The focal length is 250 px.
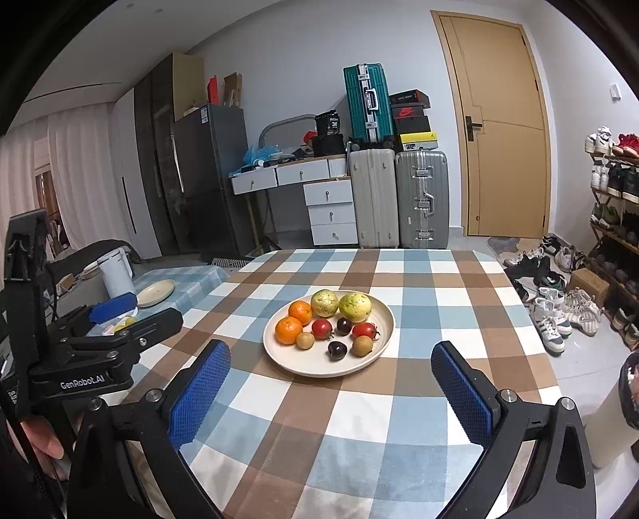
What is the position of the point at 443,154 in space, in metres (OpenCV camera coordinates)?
(0.808, -0.870, 1.464)

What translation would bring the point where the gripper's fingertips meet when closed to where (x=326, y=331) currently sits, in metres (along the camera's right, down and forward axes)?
(-0.008, 0.050, 0.241)

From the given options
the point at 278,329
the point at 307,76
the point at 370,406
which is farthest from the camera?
the point at 307,76

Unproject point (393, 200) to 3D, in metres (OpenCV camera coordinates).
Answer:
(0.467, -0.558, 1.718)

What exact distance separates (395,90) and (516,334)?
249.6 cm

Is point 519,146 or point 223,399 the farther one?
point 519,146

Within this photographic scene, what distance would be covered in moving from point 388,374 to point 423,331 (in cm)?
10.6

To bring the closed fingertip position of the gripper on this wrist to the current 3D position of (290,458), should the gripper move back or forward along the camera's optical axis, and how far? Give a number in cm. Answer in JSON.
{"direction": "forward", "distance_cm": 7.8}

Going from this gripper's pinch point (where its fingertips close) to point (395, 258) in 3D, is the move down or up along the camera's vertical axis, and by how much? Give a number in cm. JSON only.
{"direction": "up", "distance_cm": 8.4}

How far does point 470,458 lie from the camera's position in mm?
168

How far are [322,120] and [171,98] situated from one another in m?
2.01

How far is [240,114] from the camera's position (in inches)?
86.21

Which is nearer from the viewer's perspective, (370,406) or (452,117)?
(370,406)

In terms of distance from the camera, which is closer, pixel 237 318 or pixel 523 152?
pixel 237 318

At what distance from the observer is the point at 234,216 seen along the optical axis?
7.504ft

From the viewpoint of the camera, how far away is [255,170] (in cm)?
191.9

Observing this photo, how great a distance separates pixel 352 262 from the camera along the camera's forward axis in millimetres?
646

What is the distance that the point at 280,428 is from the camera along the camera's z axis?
0.801 ft

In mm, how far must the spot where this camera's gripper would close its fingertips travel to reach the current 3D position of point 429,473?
189

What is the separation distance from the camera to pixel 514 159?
5.943 ft

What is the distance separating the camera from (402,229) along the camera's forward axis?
1.80 metres

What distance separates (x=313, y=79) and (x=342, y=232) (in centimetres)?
171.5

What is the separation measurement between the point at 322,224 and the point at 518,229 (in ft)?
7.16

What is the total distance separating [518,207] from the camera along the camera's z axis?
79.97 inches

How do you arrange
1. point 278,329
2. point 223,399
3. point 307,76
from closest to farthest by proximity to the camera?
point 223,399 < point 278,329 < point 307,76

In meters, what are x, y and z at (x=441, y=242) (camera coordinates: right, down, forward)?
(0.860, -0.262, 1.753)

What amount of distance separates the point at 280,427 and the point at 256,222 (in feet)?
8.38
